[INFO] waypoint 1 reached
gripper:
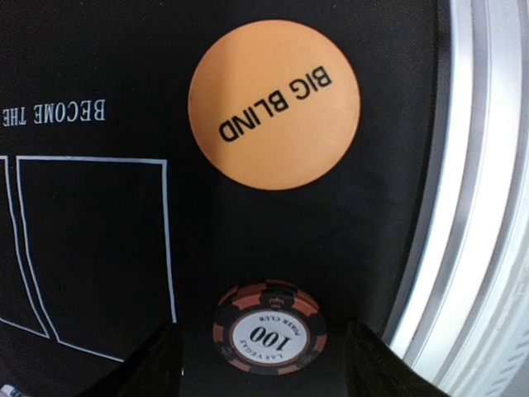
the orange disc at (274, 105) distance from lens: 75 mm
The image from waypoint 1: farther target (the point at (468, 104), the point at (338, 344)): the point at (338, 344)
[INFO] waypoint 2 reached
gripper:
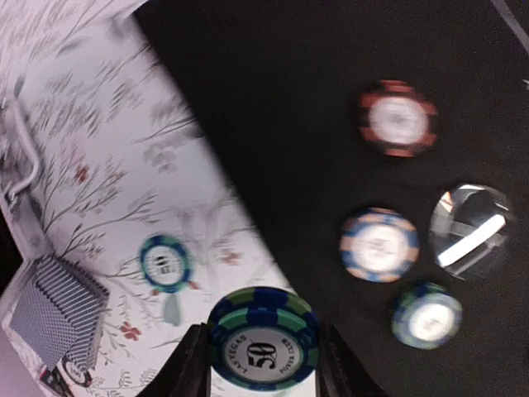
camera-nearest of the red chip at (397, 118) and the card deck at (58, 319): the red chip
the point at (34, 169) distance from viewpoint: 177 mm
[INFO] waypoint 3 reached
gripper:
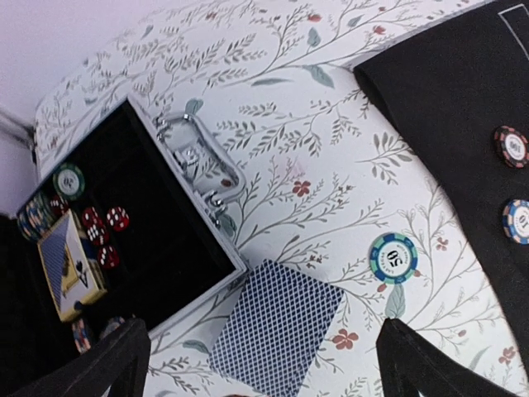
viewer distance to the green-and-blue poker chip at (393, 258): 198 mm
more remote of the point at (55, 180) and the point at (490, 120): the point at (55, 180)
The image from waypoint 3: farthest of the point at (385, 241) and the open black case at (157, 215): the open black case at (157, 215)
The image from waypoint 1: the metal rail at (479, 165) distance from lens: 81 mm
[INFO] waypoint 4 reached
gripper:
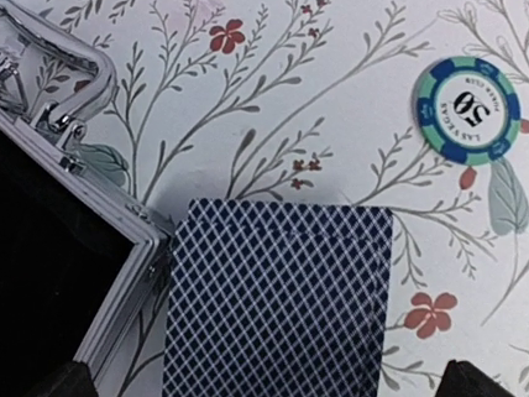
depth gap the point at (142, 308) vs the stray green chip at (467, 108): 20 mm
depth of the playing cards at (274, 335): 121 mm
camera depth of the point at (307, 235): 123 mm
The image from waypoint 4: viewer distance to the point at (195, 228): 127 mm
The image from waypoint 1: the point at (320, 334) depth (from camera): 87 mm
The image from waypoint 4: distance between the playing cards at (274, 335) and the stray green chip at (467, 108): 100 mm
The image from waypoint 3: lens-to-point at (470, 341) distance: 169 mm
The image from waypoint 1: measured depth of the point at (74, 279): 95 mm
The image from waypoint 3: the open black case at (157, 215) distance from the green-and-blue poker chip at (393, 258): 199 mm
